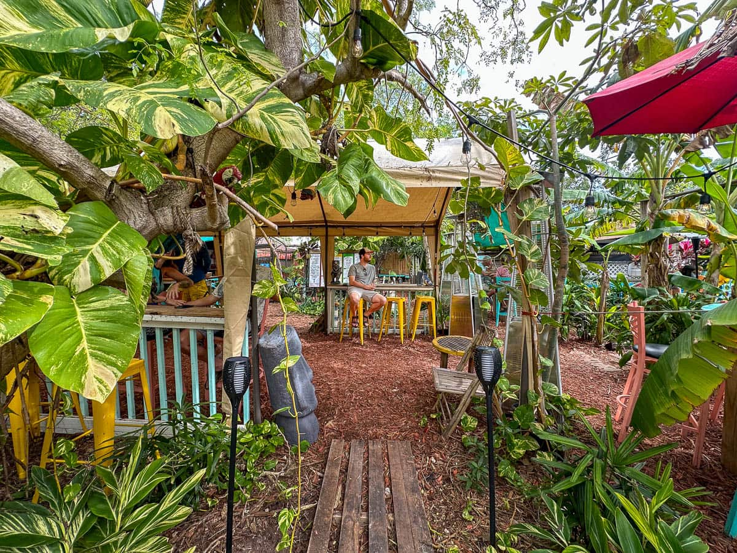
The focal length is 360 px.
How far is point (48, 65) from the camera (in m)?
1.511
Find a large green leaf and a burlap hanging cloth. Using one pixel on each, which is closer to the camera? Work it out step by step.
Large green leaf: pixel (147, 104), depth ≈ 130.2 cm
Burlap hanging cloth: pixel (237, 289), depth ≈ 301.9 cm
Compare the depths: 130.2 < 301.9
Answer: large green leaf
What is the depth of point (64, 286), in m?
1.282
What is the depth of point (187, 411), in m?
2.982
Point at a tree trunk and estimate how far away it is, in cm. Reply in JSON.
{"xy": [561, 260], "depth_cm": 323.2}
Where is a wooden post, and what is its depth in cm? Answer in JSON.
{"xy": [522, 264], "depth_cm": 292.0}
